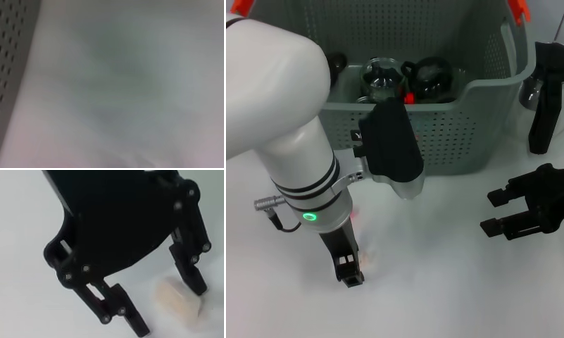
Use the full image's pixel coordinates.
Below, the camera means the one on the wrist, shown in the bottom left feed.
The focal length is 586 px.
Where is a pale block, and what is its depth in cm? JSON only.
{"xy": [179, 300], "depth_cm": 36.6}
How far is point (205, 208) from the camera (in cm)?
41.6
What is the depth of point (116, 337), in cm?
36.5
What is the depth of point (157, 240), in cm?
28.4
